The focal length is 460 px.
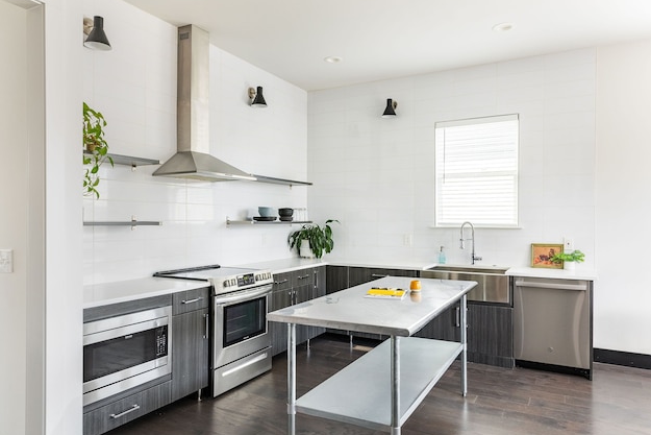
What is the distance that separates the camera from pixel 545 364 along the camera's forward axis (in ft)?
13.5

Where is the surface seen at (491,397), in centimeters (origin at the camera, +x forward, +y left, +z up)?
(351, -127, -138)

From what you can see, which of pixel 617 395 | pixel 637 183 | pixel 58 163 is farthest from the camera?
pixel 637 183

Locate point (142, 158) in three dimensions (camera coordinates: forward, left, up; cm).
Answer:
(362, 145, 47)

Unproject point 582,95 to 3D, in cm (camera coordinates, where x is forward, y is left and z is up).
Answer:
(450, -253, 120)

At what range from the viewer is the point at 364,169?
18.5ft

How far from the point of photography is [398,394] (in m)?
2.24

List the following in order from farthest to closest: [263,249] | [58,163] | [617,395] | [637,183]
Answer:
[263,249], [637,183], [617,395], [58,163]

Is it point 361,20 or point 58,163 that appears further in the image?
point 361,20

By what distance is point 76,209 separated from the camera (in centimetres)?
256

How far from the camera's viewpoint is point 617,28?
4.01m

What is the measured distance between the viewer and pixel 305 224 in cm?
593

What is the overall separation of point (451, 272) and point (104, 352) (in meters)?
3.14

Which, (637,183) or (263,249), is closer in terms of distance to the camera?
(637,183)

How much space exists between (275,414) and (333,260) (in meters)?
2.33

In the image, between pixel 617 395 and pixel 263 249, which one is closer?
pixel 617 395

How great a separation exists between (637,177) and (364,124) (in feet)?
9.50

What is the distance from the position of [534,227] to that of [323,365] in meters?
2.54

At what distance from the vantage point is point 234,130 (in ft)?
15.5

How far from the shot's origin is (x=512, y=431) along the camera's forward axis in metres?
2.95

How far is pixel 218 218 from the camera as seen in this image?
4.47m

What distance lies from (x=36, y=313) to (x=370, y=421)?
183 centimetres

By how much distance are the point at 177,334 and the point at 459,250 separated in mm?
3134
